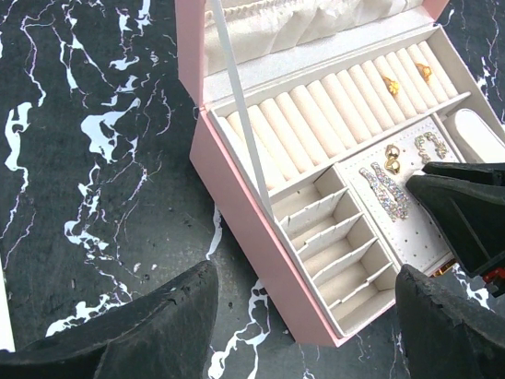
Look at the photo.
In this image, should the gripper shift left or right to narrow the gap between itself and the sparkly strip earring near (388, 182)? Format: JSON
Answer:
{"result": "right"}
For the gripper to line itself up with the box near (346, 94), does it need to move left or right? Format: JSON
Answer:
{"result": "right"}
Image-space vertical direction needed to move the sparkly strip earring onto the box near (346, 94): up or down? Format: JSON
Answer:
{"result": "up"}
